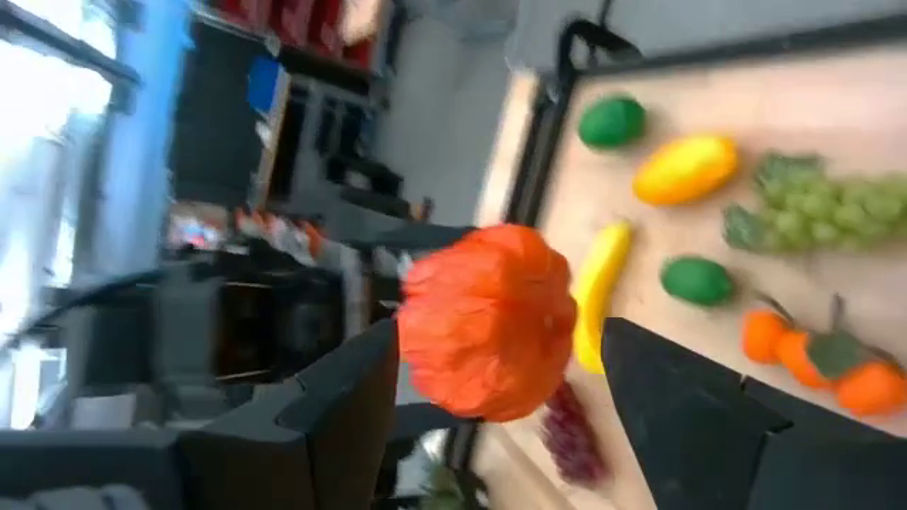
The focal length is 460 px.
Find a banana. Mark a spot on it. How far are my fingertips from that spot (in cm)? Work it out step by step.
Where the fingertips would meet: pixel (499, 336), depth ≈ 10.9 cm
Banana: pixel (605, 257), depth ≈ 54.5 cm
Forward = object depth − fingertip depth = 54.5 − 10.9 = 43.6 cm
Right of the fingertips ≈ 16.9 cm
Down from the fingertips ≈ -2.0 cm
Distance = √(forward² + right² + down²) = √(43.6² + 16.9² + (-2.0)²) = 46.8 cm
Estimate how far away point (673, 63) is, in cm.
51.5
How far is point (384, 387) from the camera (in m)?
0.090
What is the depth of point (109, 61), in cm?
360.8
